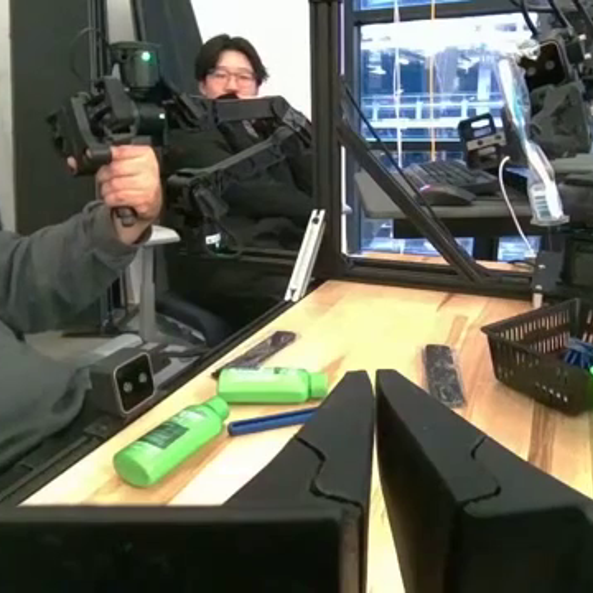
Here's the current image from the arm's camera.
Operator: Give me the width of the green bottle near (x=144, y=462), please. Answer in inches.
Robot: I'd put it at 1.2 in.
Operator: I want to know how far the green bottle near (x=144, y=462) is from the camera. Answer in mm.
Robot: Depth: 364 mm.
